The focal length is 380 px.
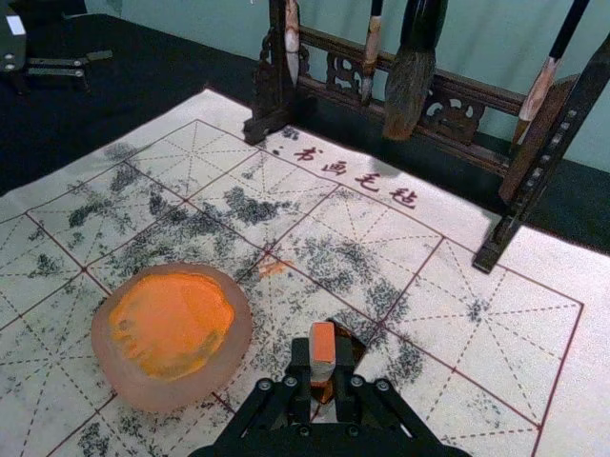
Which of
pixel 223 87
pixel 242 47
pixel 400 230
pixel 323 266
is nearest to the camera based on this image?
pixel 323 266

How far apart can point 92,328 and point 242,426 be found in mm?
170

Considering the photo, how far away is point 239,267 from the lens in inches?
11.11

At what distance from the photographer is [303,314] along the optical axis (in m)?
0.252

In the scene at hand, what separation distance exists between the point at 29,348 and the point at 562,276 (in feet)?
1.206

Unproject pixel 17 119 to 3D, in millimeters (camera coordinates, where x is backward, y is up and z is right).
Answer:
(-430, 127, -330)

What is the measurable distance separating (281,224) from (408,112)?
130 millimetres

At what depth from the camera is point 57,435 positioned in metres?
0.206

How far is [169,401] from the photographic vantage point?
20.7 centimetres

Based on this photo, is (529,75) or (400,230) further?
(529,75)

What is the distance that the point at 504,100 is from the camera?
0.797 feet

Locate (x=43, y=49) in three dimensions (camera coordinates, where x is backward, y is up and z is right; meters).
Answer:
(-0.569, 0.274, -0.396)

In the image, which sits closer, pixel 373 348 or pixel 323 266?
pixel 373 348

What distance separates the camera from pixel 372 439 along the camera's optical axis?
0.099 m

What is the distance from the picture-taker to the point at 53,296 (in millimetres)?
268

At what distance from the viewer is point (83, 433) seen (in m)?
0.207

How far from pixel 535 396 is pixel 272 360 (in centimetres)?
15.4

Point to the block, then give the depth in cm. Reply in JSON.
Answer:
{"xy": [322, 344], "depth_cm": 14.4}
